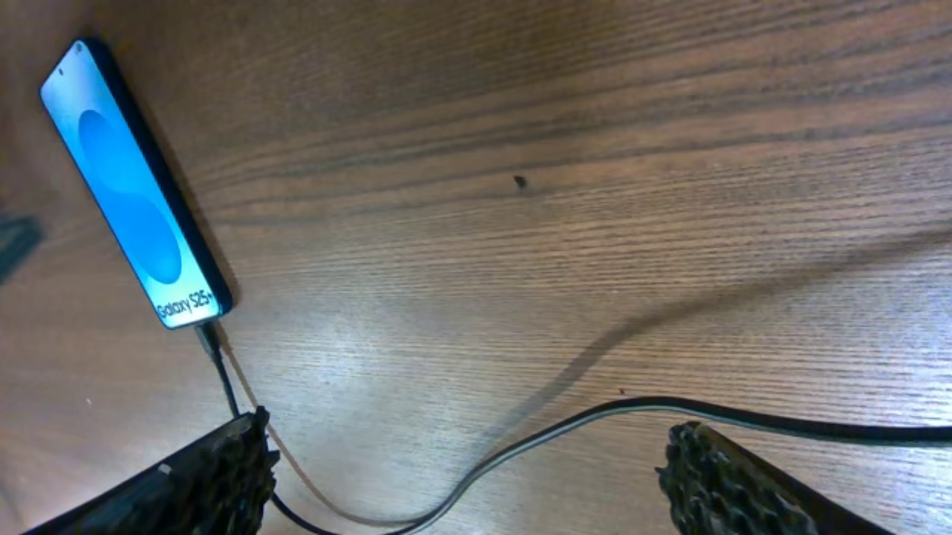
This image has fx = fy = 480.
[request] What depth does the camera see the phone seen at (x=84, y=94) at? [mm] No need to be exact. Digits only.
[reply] 258
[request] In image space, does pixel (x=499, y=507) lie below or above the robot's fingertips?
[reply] below
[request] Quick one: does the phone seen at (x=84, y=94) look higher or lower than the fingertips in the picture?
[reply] higher
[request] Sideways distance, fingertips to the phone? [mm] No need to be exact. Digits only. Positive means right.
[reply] -211
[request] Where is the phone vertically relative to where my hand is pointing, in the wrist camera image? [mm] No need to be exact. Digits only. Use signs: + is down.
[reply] -48
